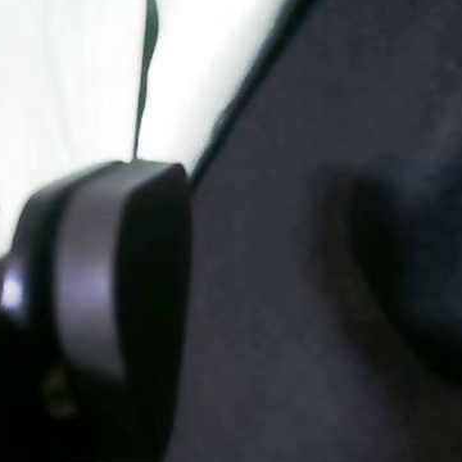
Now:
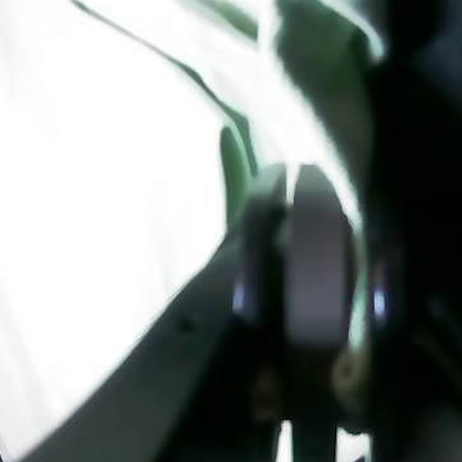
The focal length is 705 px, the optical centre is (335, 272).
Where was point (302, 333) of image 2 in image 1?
moved
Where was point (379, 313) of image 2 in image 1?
moved
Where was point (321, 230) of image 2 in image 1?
moved
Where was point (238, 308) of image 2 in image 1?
on the gripper
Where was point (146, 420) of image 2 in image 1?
on the gripper
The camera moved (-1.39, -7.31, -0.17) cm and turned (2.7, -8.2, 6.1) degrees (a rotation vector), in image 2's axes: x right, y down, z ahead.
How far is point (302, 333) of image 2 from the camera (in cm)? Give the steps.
Same point in image 1: it moved, so can't triangulate
Depth by eye ≈ 9.2 cm
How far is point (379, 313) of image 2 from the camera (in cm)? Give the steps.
Same point in image 1: it moved, so can't triangulate
Depth by eye ≈ 8.8 cm
